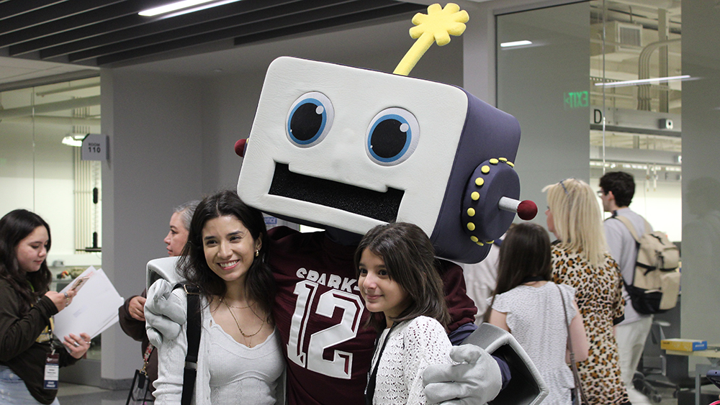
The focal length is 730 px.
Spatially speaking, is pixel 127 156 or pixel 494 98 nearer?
pixel 494 98

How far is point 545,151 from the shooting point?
177 inches

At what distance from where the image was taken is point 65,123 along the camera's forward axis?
734 centimetres

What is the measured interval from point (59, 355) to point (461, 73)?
3719 mm

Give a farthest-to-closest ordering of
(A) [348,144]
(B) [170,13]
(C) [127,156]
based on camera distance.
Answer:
(C) [127,156], (B) [170,13], (A) [348,144]

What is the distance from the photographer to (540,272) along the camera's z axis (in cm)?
293

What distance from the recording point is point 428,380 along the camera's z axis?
4.87 feet

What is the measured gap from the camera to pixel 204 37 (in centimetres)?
580

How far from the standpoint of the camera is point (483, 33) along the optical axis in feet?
14.8

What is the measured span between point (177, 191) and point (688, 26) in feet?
15.6

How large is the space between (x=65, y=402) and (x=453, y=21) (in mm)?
5506

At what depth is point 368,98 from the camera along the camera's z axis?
178cm

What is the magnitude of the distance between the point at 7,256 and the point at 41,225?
0.19 m

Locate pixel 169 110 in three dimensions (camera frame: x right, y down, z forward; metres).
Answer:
(-1.85, -0.90, 7.09)

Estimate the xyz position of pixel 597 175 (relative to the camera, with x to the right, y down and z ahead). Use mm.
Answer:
(1443, -162, 4418)

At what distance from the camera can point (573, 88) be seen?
4453 millimetres

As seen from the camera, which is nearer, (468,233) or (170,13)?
(468,233)

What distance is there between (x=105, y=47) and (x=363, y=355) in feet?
16.6

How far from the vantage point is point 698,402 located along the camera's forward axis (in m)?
4.09

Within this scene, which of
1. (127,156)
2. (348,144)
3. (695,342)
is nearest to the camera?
(348,144)

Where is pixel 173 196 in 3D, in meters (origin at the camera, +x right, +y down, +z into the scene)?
(-1.81, -0.06, 7.05)

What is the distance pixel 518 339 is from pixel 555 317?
0.58 feet

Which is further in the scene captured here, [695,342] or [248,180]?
[695,342]
